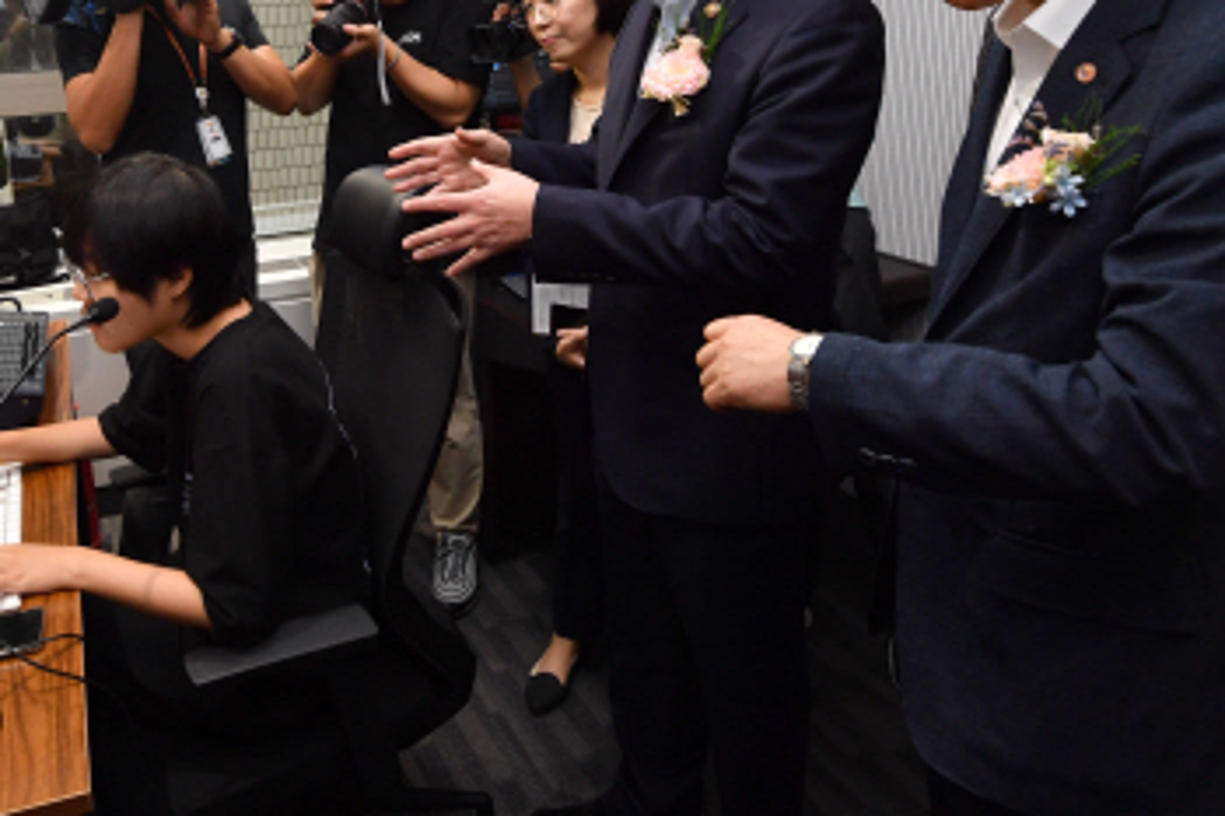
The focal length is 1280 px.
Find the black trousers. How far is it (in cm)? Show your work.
Location: (575, 509)
Opposite edges: (565, 365), (586, 646)
Size in pixels = √((586 - 565)² + (646 - 365)²) = 282 px
True size ≈ 54.0 cm
Depth = focal length · true size / size in pixels = 1280 · 54.0 / 282 = 245.1 cm
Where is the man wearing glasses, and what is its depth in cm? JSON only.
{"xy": [400, 110], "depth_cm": 277.0}
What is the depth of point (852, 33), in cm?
153.4
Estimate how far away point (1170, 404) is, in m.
1.046
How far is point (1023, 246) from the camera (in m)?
1.187
